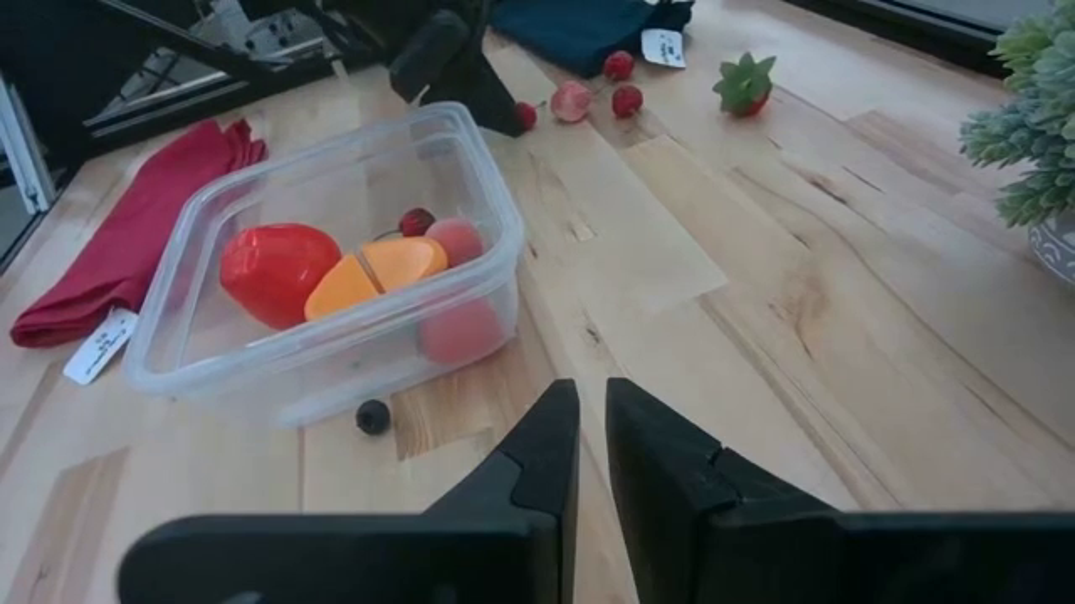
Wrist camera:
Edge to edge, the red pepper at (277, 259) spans 5.1cm.
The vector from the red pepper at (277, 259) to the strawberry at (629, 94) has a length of 26.9cm.
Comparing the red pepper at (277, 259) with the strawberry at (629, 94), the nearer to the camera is the red pepper.
